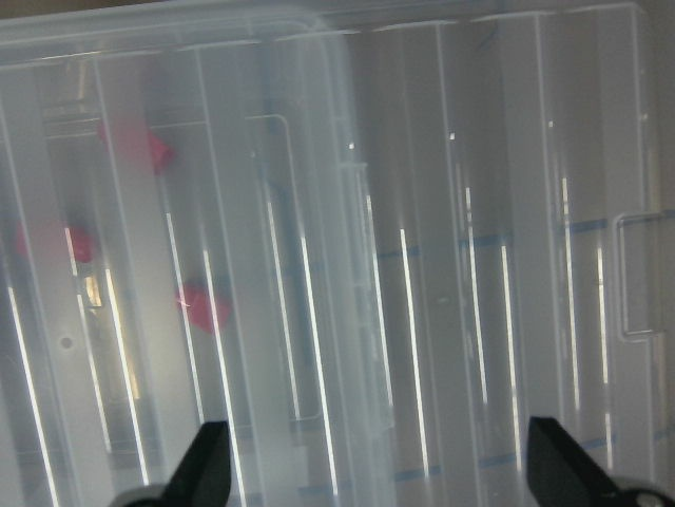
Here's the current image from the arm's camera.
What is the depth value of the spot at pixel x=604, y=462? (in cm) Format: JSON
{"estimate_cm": 33.7}
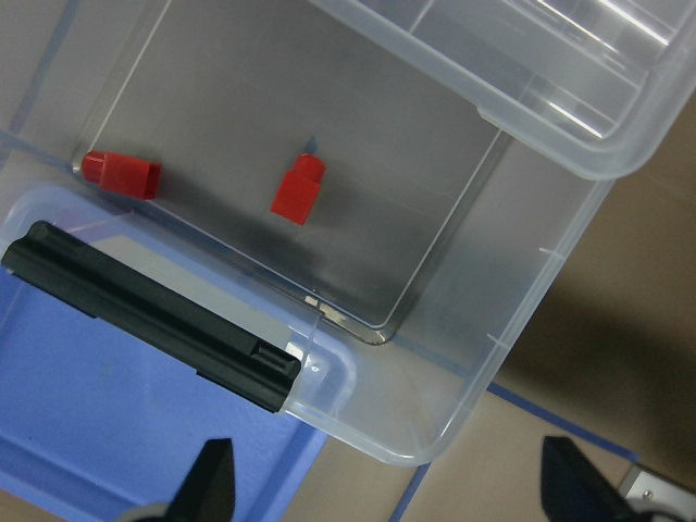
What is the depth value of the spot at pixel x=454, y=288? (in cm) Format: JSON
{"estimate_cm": 47.4}
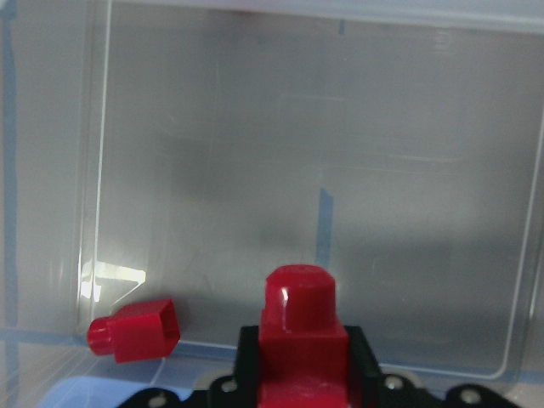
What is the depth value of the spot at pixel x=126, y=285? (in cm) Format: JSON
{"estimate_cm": 29.3}
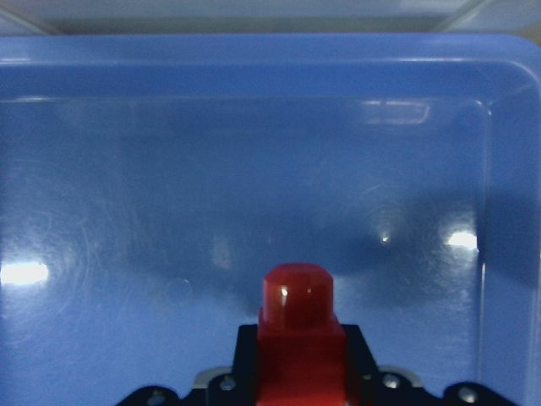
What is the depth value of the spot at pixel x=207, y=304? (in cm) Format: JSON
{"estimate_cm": 22.3}
